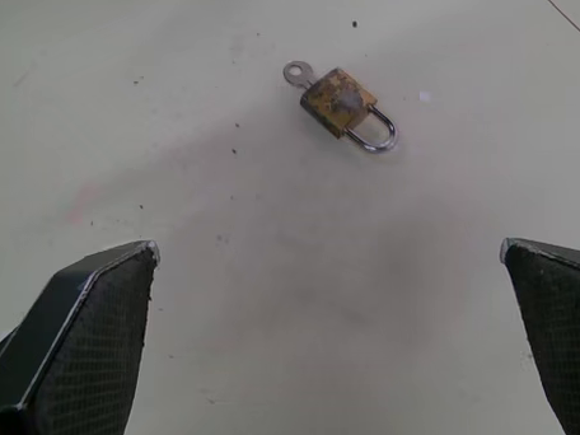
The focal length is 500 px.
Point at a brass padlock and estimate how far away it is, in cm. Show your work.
Position in the image: (335, 98)
Edges: (323, 124), (359, 84)
Apparent span = √((359 - 323)² + (124 - 84)²) = 54 px
Real span ≈ 2.2 cm
Depth = focal length × real span / apparent span = 500 × 2.2 / 54 = 20.4 cm
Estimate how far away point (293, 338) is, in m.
0.157
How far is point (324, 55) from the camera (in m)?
0.223
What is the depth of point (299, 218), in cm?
18.8
